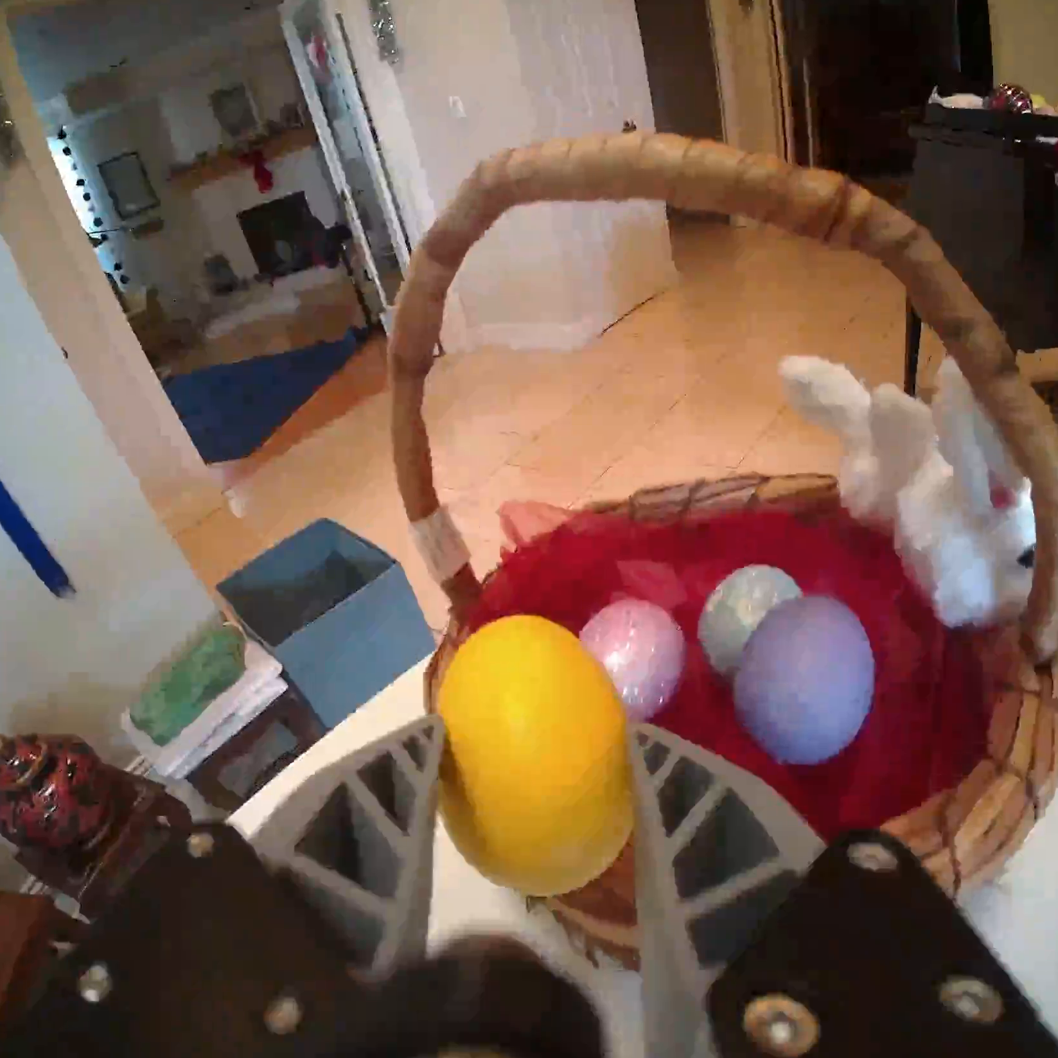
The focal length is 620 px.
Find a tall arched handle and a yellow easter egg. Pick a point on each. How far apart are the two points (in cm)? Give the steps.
Tall arched handle: pixel (698, 176), depth ≈ 12.9 cm
Yellow easter egg: pixel (532, 755), depth ≈ 11.6 cm
Difference across the image ≈ 12.6 cm
Depth difference = 12.9 - 11.6 = 1.3 cm
Total distance = √(difference across the image² + depth difference²) = √(12.6² + 1.3²) = 12.7 cm
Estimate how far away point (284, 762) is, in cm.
132.0
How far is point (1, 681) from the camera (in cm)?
103.2
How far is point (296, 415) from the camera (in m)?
3.288
